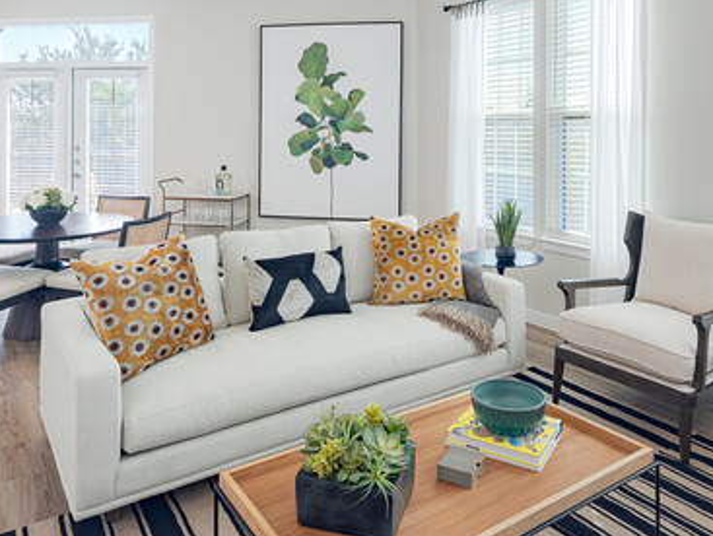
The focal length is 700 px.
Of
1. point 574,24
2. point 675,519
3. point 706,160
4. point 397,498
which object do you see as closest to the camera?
point 397,498

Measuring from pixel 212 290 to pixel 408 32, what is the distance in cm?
381

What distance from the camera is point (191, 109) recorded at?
21.9 ft

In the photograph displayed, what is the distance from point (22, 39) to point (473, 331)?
19.6 ft

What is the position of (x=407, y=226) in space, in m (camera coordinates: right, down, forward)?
(0.28, -0.23, 3.80)

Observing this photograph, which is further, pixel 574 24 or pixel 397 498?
pixel 574 24

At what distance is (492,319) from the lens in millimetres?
3494

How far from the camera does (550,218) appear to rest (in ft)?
16.2

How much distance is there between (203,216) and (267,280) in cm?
356

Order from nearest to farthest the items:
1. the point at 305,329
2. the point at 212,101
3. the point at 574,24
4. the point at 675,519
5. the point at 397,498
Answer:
the point at 397,498, the point at 675,519, the point at 305,329, the point at 574,24, the point at 212,101

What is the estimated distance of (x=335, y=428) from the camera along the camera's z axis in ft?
5.91

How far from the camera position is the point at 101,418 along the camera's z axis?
2308 millimetres

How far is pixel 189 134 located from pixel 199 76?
0.55 m

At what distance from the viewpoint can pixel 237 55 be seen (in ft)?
21.4

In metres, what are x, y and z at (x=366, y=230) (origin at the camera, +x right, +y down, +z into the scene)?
(0.06, -0.20, 3.80)

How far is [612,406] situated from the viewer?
3.51 meters

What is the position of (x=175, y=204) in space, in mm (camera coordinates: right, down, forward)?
(-1740, -607, 6805)

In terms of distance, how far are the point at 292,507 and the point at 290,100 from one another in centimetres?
510

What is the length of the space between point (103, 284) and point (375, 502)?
1.57m

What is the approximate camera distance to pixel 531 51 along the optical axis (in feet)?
16.3

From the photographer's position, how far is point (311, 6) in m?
6.33

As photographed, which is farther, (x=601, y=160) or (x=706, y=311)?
(x=601, y=160)

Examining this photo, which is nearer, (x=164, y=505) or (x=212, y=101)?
(x=164, y=505)
